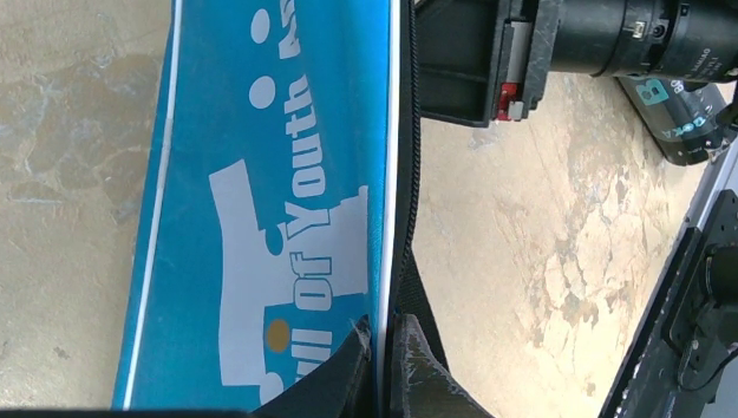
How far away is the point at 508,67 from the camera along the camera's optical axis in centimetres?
22.3

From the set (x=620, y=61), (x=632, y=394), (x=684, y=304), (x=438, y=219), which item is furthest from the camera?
(x=684, y=304)

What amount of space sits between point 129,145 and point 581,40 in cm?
23.2

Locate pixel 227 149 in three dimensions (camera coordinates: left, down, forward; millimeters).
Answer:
(58, -24, 220)

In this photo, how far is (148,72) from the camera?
290 millimetres

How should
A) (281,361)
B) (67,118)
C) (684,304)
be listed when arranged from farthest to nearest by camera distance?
(684,304)
(67,118)
(281,361)

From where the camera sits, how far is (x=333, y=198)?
155 mm

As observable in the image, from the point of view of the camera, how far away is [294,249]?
0.17m

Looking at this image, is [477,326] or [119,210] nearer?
[119,210]

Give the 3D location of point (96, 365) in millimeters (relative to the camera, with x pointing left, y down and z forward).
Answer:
(136, 79, 263)

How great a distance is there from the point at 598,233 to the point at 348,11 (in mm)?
364

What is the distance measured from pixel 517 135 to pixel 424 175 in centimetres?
9.9

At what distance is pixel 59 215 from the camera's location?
265 millimetres

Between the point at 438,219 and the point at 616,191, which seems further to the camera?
the point at 616,191

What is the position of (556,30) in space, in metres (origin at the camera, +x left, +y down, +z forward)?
(-0.083, -0.078, 0.220)

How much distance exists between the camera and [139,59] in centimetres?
28.8

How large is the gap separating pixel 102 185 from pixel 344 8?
0.594 ft

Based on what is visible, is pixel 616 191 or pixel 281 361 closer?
pixel 281 361

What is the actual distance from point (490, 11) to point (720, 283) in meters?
0.42

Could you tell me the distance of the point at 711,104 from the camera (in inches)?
17.14

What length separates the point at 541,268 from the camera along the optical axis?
0.40 meters

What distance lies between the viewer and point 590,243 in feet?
1.42
